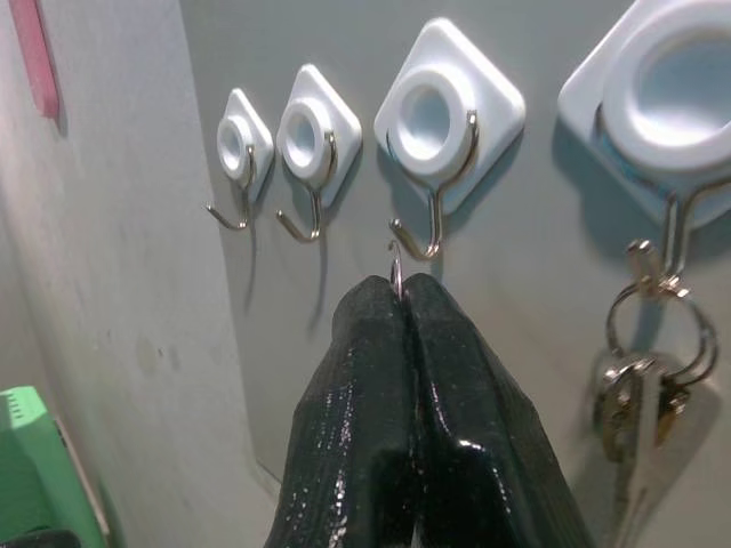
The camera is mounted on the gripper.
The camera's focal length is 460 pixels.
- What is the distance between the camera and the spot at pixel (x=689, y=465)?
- The distance between the lens and the spot at pixel (x=689, y=465) is 9.4 cm.
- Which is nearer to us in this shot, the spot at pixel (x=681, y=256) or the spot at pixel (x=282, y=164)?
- Checking the spot at pixel (x=681, y=256) against the spot at pixel (x=282, y=164), the one with less depth is the spot at pixel (x=681, y=256).
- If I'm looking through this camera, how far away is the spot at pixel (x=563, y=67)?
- Seen from the camera, the spot at pixel (x=563, y=67) lies at a depth of 10.4 cm.
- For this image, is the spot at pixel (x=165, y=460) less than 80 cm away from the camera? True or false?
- True.
